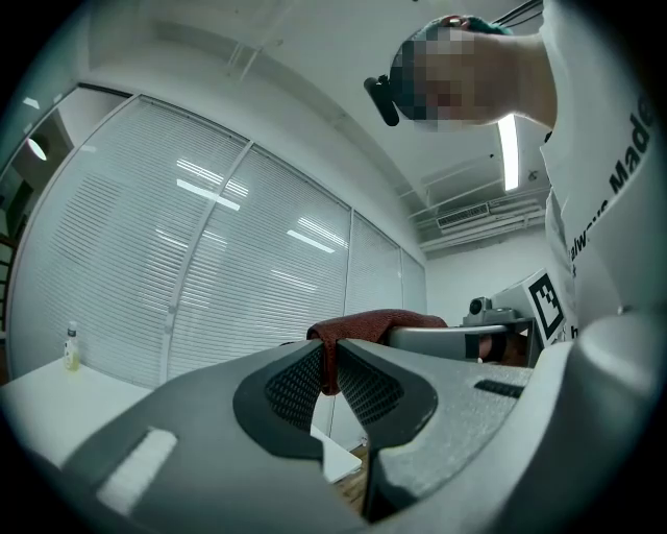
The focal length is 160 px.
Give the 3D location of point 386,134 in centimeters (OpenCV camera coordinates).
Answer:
(63.4, -162.2, 155.6)

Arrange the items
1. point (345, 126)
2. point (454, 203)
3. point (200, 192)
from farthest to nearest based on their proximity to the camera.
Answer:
point (454, 203)
point (345, 126)
point (200, 192)

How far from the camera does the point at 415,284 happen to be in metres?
2.376

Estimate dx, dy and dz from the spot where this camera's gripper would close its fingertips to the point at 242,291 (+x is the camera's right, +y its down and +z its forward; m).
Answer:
(-0.502, 0.086, 0.657)

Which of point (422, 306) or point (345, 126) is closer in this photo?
point (345, 126)

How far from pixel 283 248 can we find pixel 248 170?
1.971 feet

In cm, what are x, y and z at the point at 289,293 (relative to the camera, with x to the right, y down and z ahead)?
(-28.2, 17.5, 94.8)

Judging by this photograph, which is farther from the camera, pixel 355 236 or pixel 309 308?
pixel 355 236

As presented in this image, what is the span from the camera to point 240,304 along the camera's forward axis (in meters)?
0.747

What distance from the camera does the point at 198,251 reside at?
25.37 inches

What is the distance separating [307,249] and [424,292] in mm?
2502

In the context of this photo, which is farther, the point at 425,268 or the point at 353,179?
the point at 425,268

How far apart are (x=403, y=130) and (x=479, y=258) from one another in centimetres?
264.8

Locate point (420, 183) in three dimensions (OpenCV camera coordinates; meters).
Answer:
(1.367, -1.315, 2.159)

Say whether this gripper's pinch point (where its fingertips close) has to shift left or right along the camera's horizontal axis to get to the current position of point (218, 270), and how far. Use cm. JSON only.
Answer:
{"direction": "left", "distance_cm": 60.6}

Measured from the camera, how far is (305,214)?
115.4 centimetres

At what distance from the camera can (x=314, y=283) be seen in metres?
1.084

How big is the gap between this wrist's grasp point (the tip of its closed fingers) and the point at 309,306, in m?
0.952

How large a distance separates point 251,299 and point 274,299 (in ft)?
0.437

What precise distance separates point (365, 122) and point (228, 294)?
85.30 inches

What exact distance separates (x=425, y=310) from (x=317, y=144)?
299.4 centimetres

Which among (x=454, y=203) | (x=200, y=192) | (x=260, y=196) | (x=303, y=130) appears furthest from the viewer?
(x=454, y=203)

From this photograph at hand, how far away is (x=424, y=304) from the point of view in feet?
8.415

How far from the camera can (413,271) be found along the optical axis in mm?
2394

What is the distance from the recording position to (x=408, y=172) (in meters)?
2.036

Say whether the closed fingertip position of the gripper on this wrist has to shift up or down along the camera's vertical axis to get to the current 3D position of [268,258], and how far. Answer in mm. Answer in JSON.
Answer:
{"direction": "up", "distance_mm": 98}

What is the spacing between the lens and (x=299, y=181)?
118.4 cm
